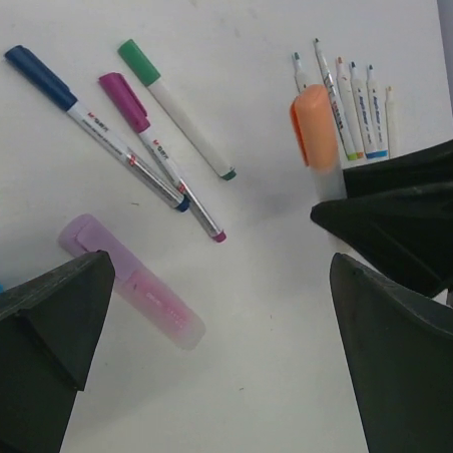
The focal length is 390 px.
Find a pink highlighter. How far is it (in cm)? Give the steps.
Position in the image: (83, 237)
Edge pixels: (121, 296), (147, 268)
Span in pixels = √((147 − 121)² + (296 − 268)²) = 38 px
Actual span ≈ 2.3 cm
Depth = focal length × actual span ÷ span in pixels = 390 × 2.3 ÷ 38 = 23.6 cm
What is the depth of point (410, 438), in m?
0.082
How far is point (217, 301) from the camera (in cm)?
30.0
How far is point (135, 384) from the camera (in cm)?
25.2
